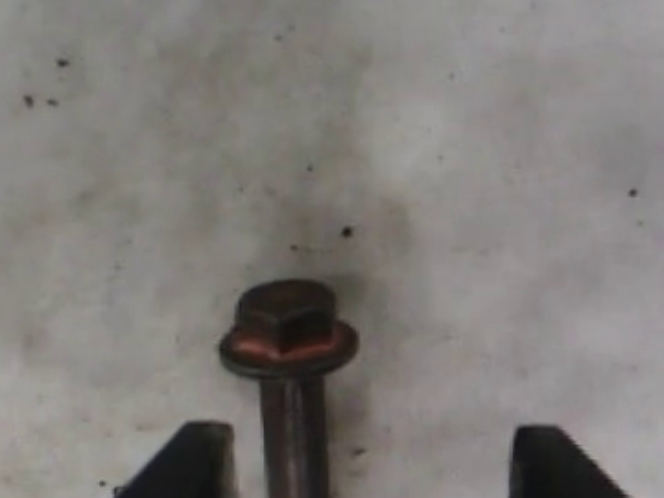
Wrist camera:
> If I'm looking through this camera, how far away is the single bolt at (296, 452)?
I'd estimate 136 mm.
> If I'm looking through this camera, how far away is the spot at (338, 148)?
I'd estimate 135 mm.
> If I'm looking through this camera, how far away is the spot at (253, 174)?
I'd estimate 135 mm.
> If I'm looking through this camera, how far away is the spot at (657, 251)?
I'd estimate 143 mm.
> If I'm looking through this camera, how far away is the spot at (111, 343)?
I'd estimate 140 mm.
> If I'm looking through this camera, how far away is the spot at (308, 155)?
I'd estimate 135 mm.
